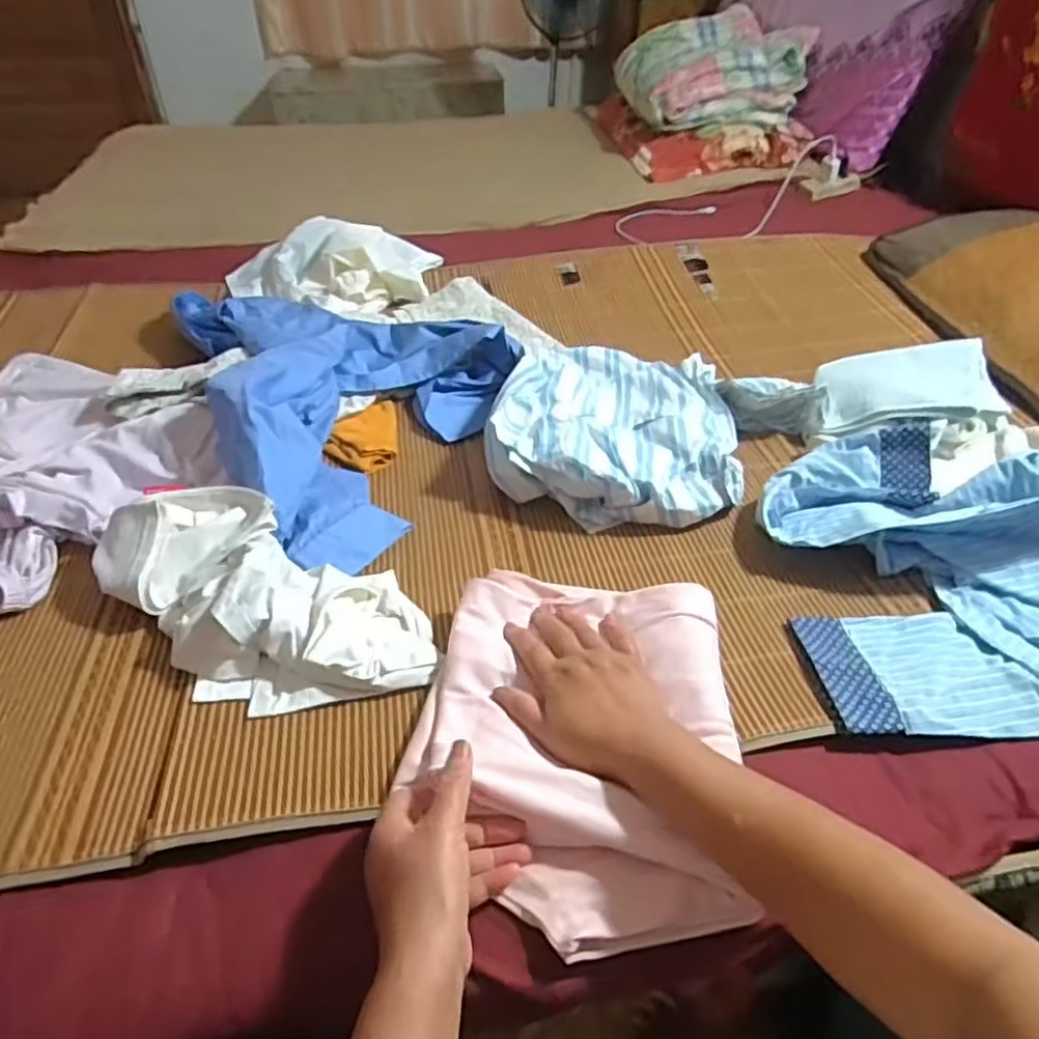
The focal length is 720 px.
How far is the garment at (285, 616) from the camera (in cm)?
61.9
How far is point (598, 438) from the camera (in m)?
0.81
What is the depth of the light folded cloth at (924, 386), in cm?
86.7
